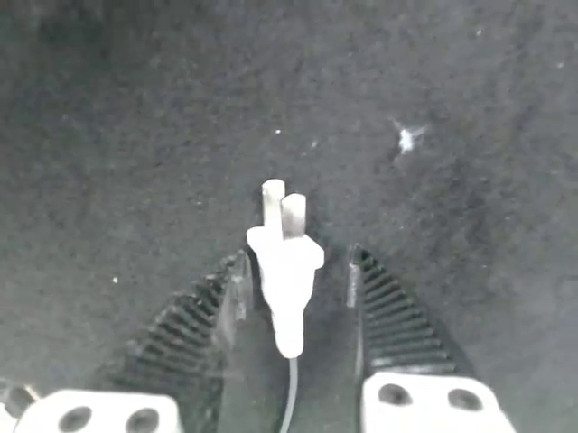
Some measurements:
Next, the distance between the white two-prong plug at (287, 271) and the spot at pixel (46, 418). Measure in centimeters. 6 centimeters.
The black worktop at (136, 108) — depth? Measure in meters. 0.10 meters.
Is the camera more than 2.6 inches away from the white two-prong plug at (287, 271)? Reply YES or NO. YES.
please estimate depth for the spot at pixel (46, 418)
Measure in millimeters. 69 millimeters.
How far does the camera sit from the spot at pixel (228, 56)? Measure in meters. 0.10 meters.
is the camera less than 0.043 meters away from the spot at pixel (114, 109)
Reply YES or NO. NO.
